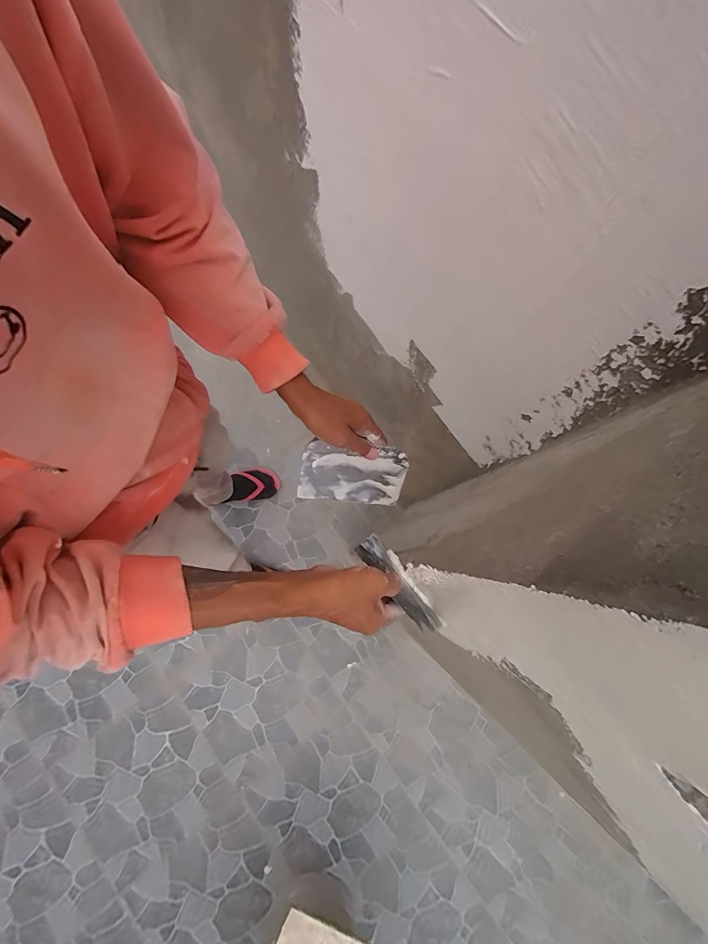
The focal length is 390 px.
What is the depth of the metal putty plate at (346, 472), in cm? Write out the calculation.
Endpoints: (300, 467), (406, 477)
Physical size ≈ 14.4 cm
Size in the image = √((406 − 300)² + (477 − 467)²) = 106 px
Depth = focal length × physical size / size in the image = 390 × 14.4 / 106 = 53.0 cm
